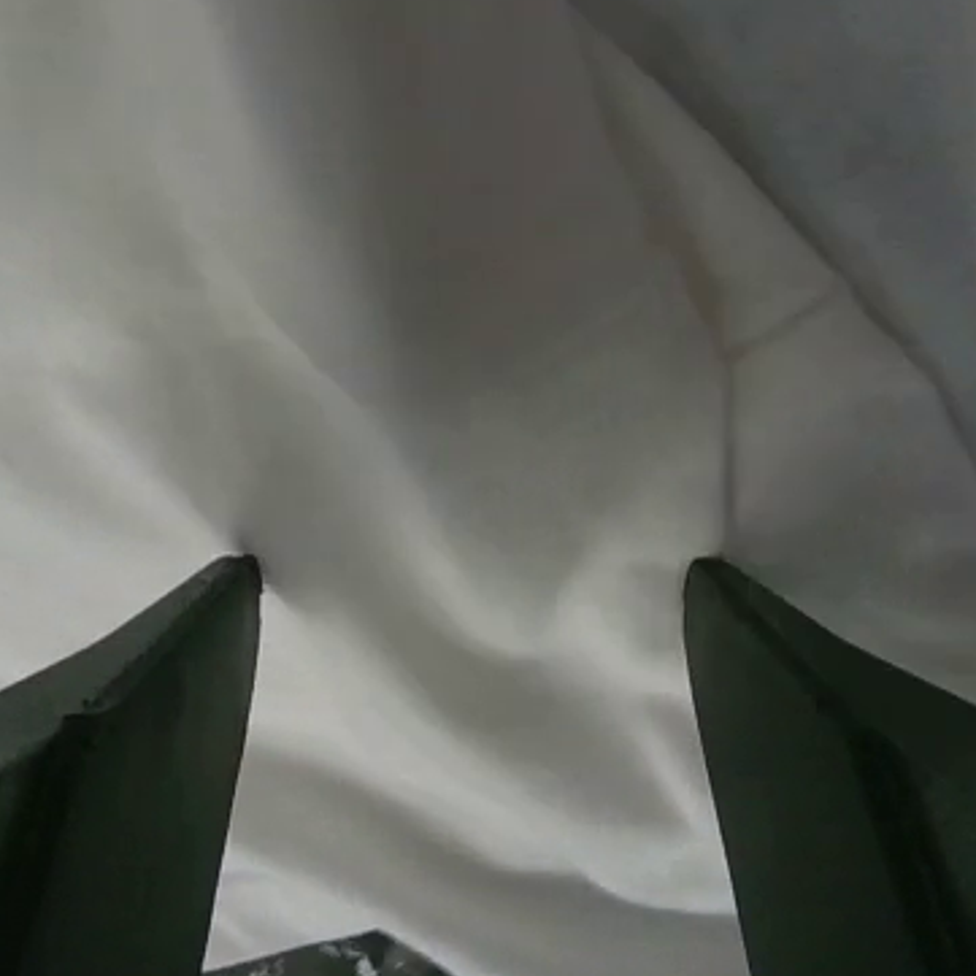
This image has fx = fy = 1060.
How big is the sideways gap from the hand to the white fabric at 136,182, and which way?
A: right by 4 centimeters B: left by 4 centimeters
B
Depth to the white fabric at 136,182, please.
A: 20 centimeters B: 13 centimeters
B
